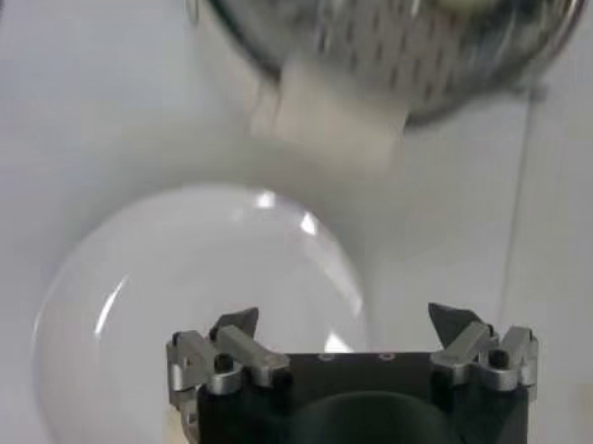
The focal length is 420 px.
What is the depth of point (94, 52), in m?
0.39
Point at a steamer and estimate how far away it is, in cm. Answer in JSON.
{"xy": [388, 30], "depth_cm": 32.6}
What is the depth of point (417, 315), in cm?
50.1
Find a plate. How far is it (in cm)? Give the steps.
Pixel: (174, 295)
Opposite edges: (34, 380), (333, 236)
Span in the image = √((333 − 34)² + (380 − 236)²) = 332 px
Physical span ≈ 29.9 cm
Distance = focal length × physical span / span in the image = 420 × 29.9 / 332 = 37.8 cm
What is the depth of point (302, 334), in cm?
44.9
